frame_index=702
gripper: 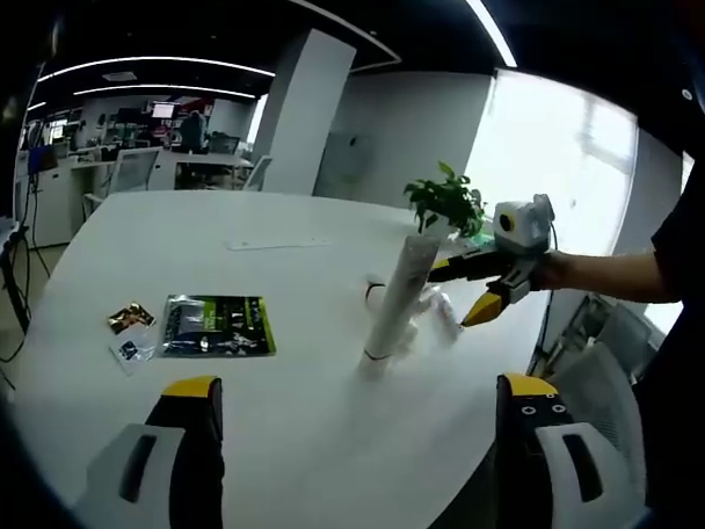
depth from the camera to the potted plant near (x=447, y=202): 997 millimeters.
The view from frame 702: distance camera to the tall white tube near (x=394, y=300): 249 millimeters.
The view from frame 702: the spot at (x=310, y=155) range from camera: 2984 millimeters.
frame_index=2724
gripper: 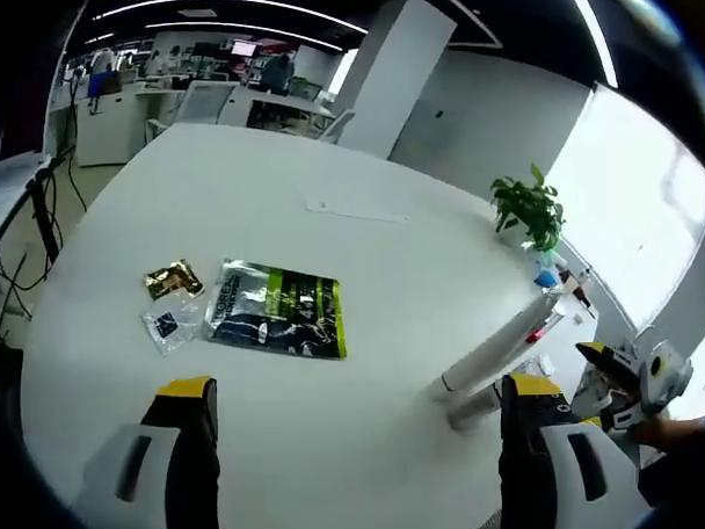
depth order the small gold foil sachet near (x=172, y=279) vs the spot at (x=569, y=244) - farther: The spot at (x=569, y=244).
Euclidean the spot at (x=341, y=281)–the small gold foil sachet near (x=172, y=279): 232 millimeters.
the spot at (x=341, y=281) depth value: 352 millimeters.
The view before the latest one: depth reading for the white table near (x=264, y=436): 182 millimeters.
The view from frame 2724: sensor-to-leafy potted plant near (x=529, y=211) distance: 779 millimeters.
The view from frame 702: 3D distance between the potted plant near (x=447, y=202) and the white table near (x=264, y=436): 1049 millimeters.
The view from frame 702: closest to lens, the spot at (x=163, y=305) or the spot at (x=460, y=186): The spot at (x=163, y=305).
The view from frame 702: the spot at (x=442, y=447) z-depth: 208 millimeters.
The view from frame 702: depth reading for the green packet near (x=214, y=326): 287 millimeters.
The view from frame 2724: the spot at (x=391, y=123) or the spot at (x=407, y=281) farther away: The spot at (x=391, y=123).
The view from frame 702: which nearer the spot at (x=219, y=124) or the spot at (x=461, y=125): The spot at (x=461, y=125).
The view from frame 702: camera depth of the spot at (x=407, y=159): 2910 millimeters.
